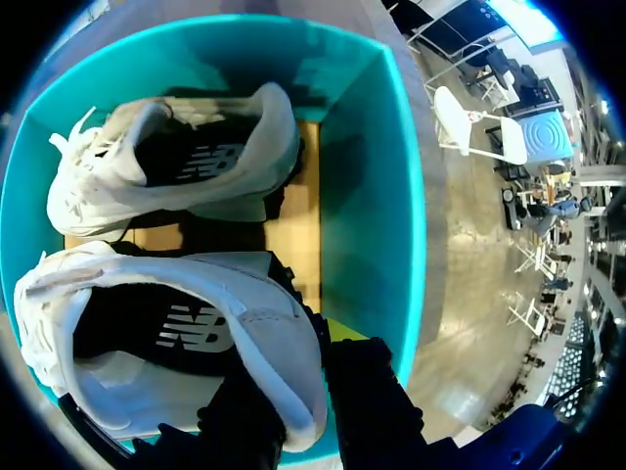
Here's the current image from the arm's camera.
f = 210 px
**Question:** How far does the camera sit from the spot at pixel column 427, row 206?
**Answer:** about 28.4 centimeters

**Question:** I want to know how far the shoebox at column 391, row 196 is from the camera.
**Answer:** about 11.2 centimeters

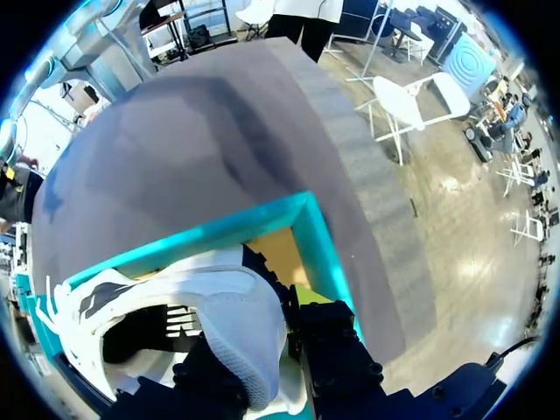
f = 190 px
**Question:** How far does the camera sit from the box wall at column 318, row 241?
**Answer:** about 14.8 centimeters

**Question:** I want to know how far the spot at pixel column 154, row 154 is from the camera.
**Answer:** about 31.9 centimeters

